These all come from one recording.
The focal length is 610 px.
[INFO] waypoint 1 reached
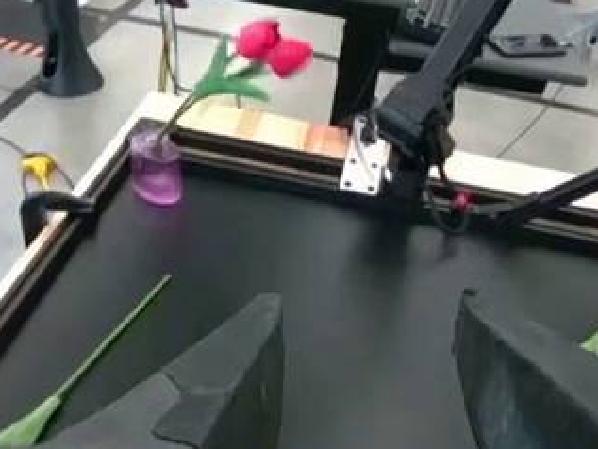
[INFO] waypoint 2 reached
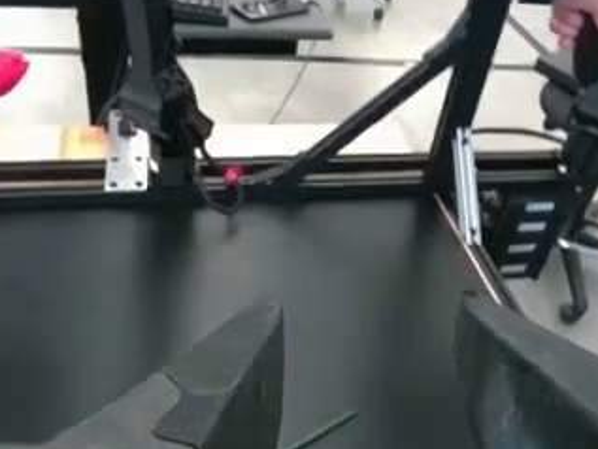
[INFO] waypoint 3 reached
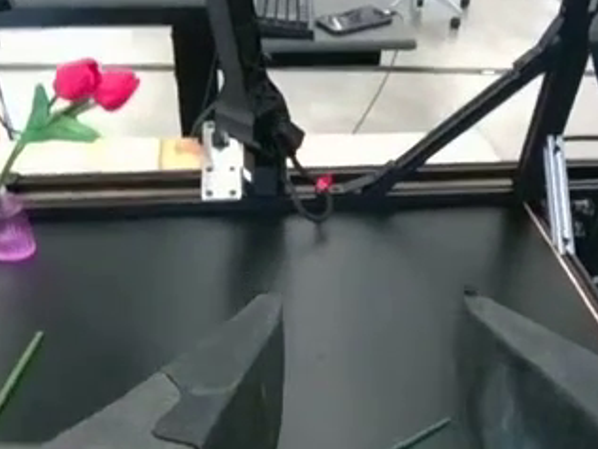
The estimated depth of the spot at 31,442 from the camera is 538 millimetres.
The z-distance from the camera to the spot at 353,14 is 1155 millimetres.
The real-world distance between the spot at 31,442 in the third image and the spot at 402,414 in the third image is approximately 332 millimetres.
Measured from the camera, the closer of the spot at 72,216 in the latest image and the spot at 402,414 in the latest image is the spot at 402,414 in the latest image.
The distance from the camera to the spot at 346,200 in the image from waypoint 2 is 815 millimetres.
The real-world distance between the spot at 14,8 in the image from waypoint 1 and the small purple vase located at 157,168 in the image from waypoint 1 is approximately 2793 millimetres.
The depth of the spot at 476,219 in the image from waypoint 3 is 801 millimetres.
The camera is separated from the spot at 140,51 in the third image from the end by 2835 millimetres.
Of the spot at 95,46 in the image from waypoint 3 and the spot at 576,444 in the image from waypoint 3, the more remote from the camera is the spot at 95,46 in the image from waypoint 3.
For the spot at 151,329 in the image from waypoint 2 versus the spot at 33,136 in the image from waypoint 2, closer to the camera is the spot at 151,329 in the image from waypoint 2.
